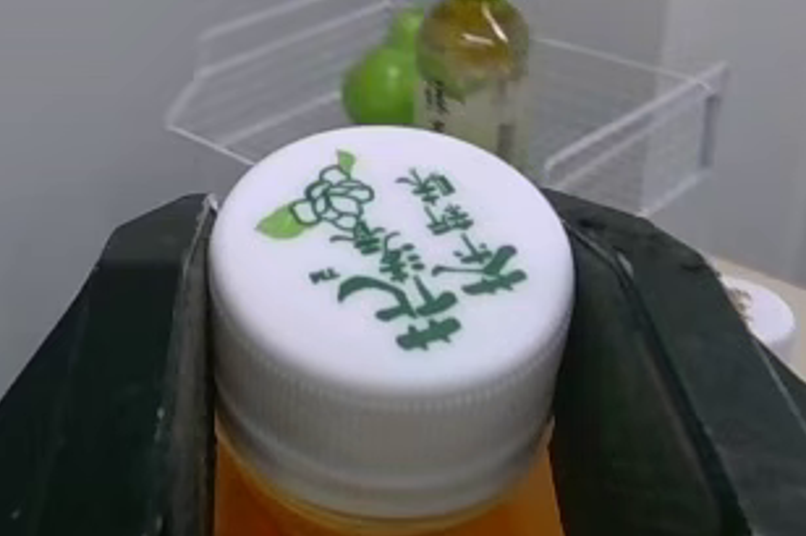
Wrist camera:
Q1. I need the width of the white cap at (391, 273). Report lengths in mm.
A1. 28 millimeters

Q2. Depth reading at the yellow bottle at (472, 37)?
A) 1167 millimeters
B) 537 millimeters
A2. B) 537 millimeters

